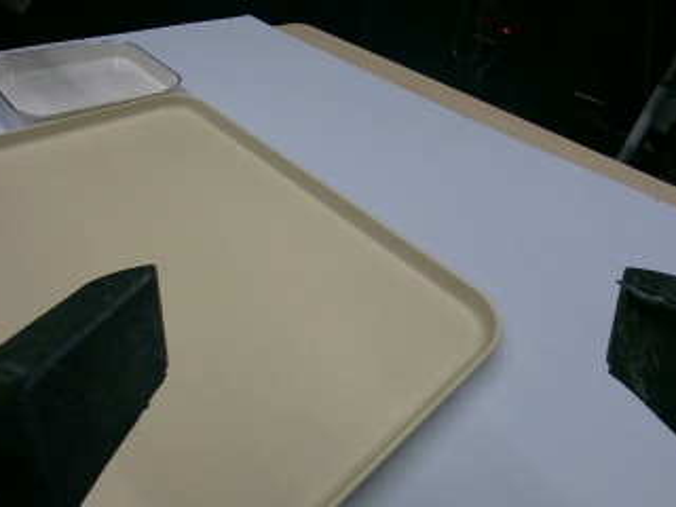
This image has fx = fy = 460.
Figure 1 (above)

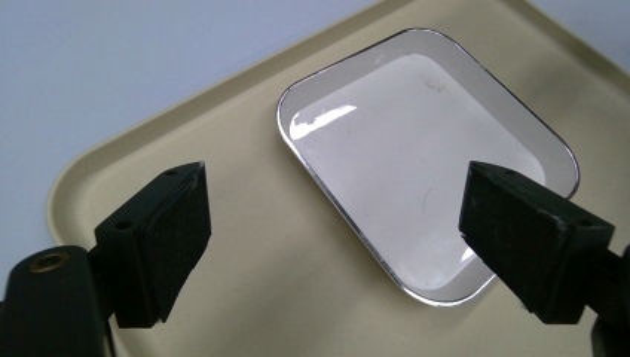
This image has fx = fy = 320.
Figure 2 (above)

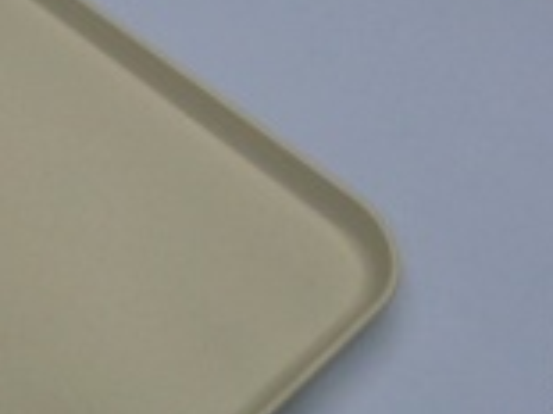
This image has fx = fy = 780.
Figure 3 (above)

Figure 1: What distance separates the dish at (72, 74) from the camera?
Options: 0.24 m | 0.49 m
0.49 m
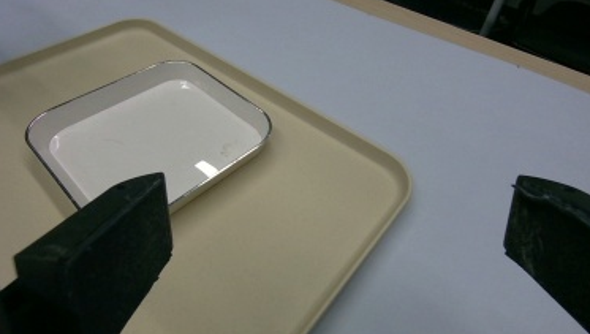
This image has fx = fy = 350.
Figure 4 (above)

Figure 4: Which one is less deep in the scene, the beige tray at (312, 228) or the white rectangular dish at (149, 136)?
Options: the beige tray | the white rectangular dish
the beige tray
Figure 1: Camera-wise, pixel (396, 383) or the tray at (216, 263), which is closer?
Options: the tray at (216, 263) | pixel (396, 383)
pixel (396, 383)
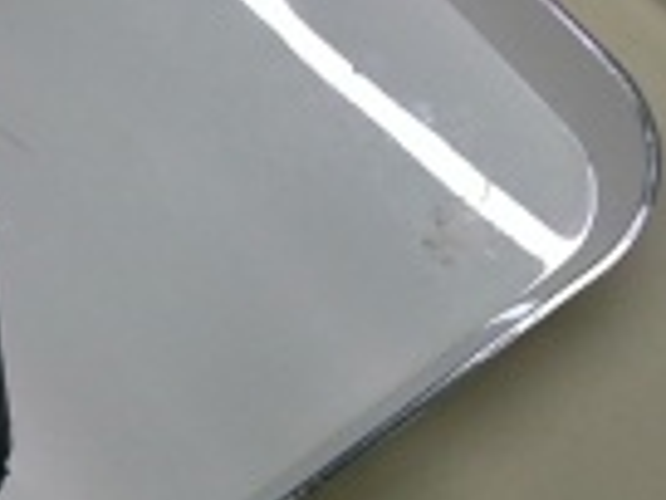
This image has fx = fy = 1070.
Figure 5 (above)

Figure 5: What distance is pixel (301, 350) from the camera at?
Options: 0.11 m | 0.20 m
0.20 m
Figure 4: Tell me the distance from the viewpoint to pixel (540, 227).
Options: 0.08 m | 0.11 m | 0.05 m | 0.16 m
0.08 m
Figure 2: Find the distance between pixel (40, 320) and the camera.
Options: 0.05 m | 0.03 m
0.05 m
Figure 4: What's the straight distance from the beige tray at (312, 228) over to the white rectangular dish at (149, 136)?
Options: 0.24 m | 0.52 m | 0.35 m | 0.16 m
0.16 m
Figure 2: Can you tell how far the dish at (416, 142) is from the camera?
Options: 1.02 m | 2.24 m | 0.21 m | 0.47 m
0.21 m
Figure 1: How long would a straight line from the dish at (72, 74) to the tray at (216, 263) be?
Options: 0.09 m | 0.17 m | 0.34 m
0.34 m
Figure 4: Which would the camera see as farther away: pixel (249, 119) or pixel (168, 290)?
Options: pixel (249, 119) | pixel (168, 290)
pixel (249, 119)
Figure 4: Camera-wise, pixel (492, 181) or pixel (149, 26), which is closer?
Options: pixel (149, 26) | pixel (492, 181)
pixel (492, 181)
